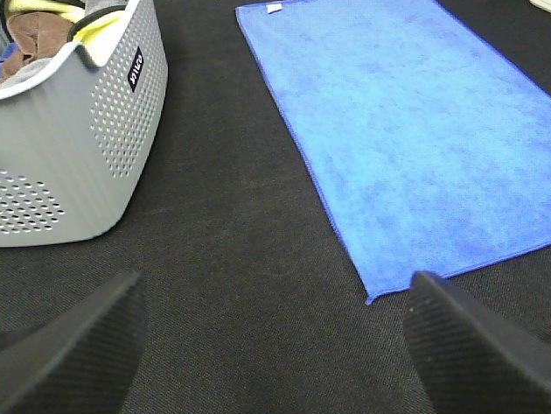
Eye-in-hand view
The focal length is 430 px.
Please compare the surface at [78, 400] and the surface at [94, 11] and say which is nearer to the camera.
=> That's the surface at [78, 400].
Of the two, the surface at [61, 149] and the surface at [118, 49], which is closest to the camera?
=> The surface at [61, 149] is the nearer one.
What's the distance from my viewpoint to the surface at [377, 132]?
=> About 52.8 cm.
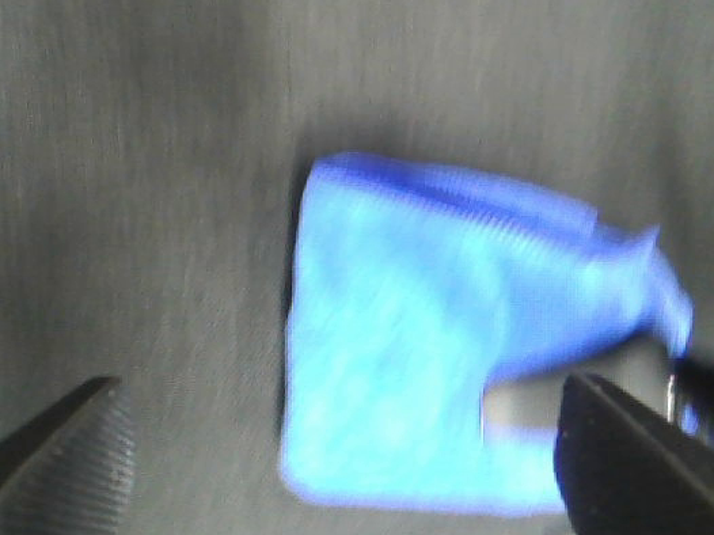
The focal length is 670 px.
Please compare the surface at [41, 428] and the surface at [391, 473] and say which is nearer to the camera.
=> That's the surface at [41, 428].
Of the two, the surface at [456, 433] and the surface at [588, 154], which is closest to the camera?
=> The surface at [456, 433] is the nearer one.
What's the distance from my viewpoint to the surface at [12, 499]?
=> About 8.0 cm.
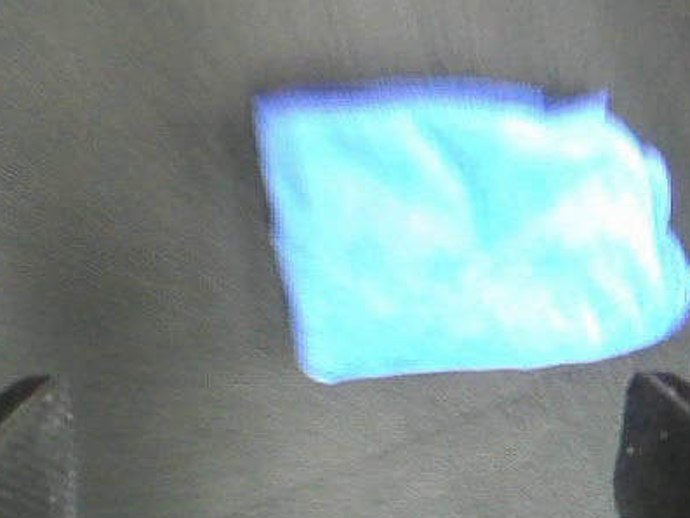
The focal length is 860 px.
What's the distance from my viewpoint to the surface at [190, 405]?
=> About 38.2 cm.
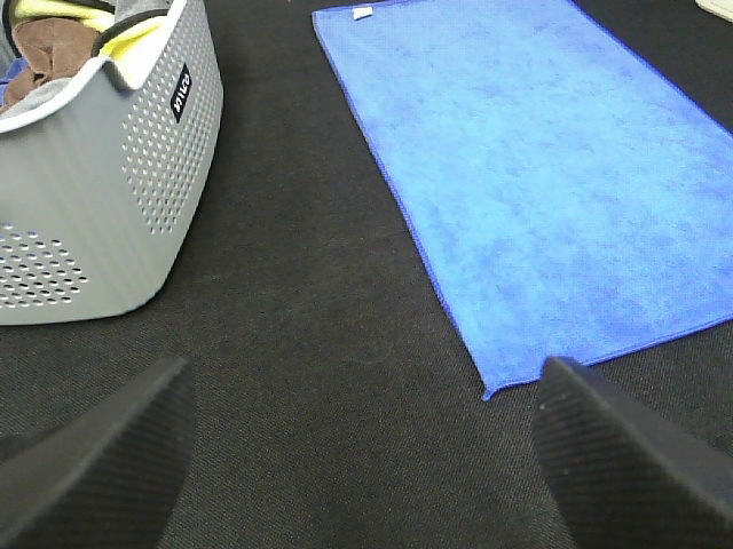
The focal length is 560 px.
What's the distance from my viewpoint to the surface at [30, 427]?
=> About 38.6 cm.
